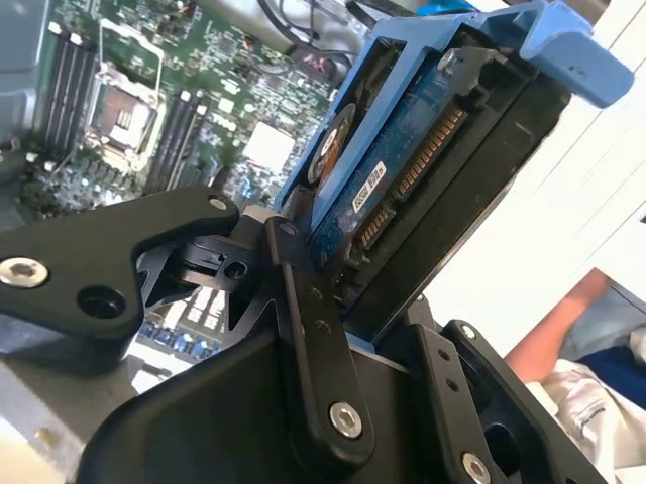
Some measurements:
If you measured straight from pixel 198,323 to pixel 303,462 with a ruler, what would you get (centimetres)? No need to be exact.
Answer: 42
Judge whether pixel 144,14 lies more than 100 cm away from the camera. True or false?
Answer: False.
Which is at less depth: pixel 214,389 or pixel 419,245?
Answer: pixel 214,389
